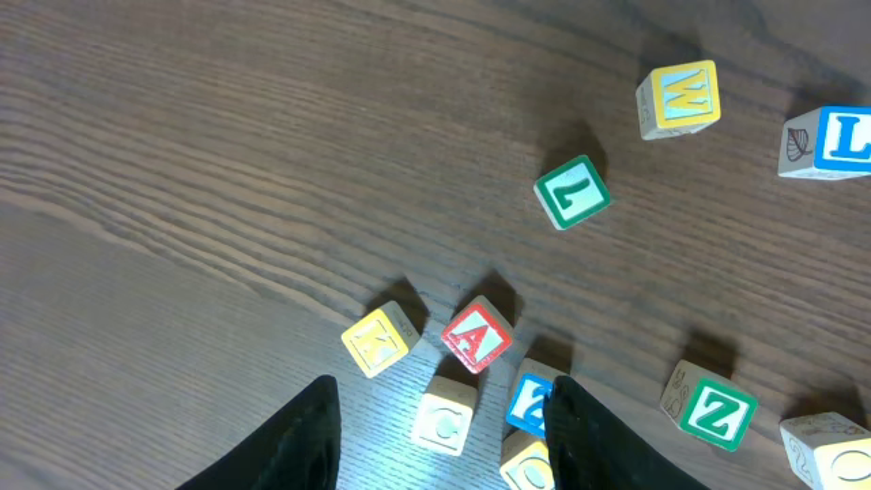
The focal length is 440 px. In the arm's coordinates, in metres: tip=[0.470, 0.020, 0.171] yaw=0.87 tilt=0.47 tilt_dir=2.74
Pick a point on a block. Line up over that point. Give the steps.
Block: pixel (478, 334)
Spot straight below the gripper: (476, 307)
Offset right in the picture: about 0.002 m
Offset up in the picture: about -0.014 m
Picture right, in the arm's axes = (cos(yaw), sin(yaw)) = (cos(0.87), sin(0.87)) = (0.645, 0.764)
Picture up, in the arm's axes = (-sin(yaw), cos(yaw)) = (-0.764, 0.645)
Move = offset right * picture right + offset up * picture up = 0.002 * (0.645, 0.764) + (-0.014) * (-0.764, 0.645) = (0.012, -0.008) m
Goal = tip + move = (0.470, 0.020) + (0.012, -0.008) = (0.482, 0.012) m
Length of the move = sqrt(0.012^2 + (-0.008)^2) = 0.014 m
Lined up before the move (within 0.02 m)? 0.014 < 0.02, so yes
